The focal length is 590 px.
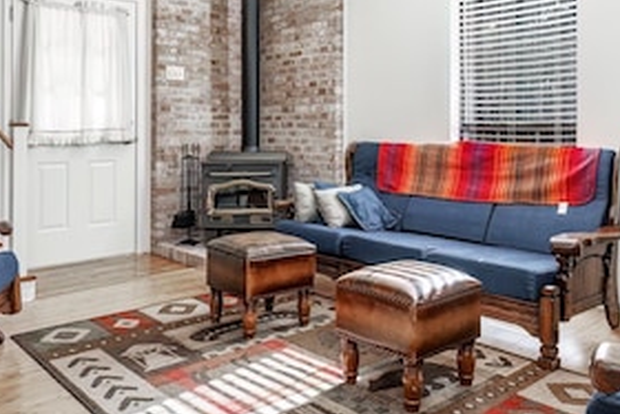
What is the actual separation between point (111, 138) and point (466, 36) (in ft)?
10.6

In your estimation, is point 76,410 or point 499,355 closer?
point 76,410

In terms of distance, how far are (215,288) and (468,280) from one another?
4.90 feet

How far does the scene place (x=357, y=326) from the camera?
2689 mm

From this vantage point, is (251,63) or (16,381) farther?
(251,63)

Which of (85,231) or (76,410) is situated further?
(85,231)

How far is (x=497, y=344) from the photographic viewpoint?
10.7ft

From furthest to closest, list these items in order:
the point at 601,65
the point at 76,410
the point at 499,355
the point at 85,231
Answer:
the point at 85,231 → the point at 601,65 → the point at 499,355 → the point at 76,410

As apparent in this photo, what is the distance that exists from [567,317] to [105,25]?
4.39 metres

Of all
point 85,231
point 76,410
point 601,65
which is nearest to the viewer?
point 76,410

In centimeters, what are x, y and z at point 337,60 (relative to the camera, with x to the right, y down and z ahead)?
(27, -139, 541)

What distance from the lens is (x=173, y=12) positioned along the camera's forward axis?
560 centimetres

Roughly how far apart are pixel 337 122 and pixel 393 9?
1.17 metres

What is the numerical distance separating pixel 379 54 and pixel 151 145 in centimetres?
232

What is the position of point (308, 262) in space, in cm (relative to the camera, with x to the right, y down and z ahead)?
(0, 30, 351)

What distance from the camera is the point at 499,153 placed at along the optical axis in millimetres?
3972

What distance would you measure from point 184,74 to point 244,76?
66 centimetres

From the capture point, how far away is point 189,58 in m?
5.79

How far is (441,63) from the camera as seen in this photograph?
15.1 feet

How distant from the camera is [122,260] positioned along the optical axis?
5431 mm

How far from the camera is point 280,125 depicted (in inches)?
238

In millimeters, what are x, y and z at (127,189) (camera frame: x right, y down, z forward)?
(-1679, -201, 5612)

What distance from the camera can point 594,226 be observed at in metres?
3.36
